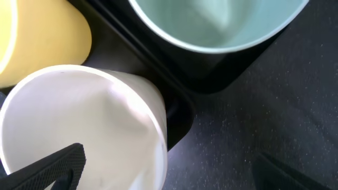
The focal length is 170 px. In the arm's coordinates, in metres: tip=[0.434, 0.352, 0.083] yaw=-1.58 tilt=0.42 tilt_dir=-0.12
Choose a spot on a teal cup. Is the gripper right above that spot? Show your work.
Teal cup: pixel (212, 21)
Going straight down, the gripper lands at: (171, 113)
Error right in the image ≈ 0.036 m
Error up in the image ≈ 0.081 m
Image right, in the arm's axes = (cos(yaw), sin(yaw)) = (cos(-1.58), sin(-1.58)) = (-0.009, -1.000)
Image up, in the arm's axes = (-sin(yaw), cos(yaw)) = (1.000, -0.009)
Move = error right * image right + error up * image up = 0.036 * (-0.009, -1.000) + 0.081 * (1.000, -0.009) = (0.081, -0.037) m
Goal = tip + move = (0.434, 0.352) + (0.081, -0.037) = (0.515, 0.315) m
Distance to move = sqrt(0.081^2 + (-0.037)^2) = 0.089 m
Lined up (within 0.02 m)? 0.089 >= 0.02, so no
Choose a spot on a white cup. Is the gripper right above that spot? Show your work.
White cup: pixel (84, 121)
Going straight down, the gripper lands at: (171, 113)
Error right in the image ≈ -0.073 m
Error up in the image ≈ 0.000 m
Image right, in the arm's axes = (cos(yaw), sin(yaw)) = (cos(-1.58), sin(-1.58)) = (-0.009, -1.000)
Image up, in the arm's axes = (-sin(yaw), cos(yaw)) = (1.000, -0.009)
Move = error right * image right + error up * image up = -0.073 * (-0.009, -1.000) + 0.000 * (1.000, -0.009) = (0.001, 0.073) m
Goal = tip + move = (0.434, 0.352) + (0.001, 0.073) = (0.435, 0.425) m
Distance to move = sqrt(0.001^2 + 0.073^2) = 0.073 m
Lined up (within 0.02 m)? 0.073 >= 0.02, so no
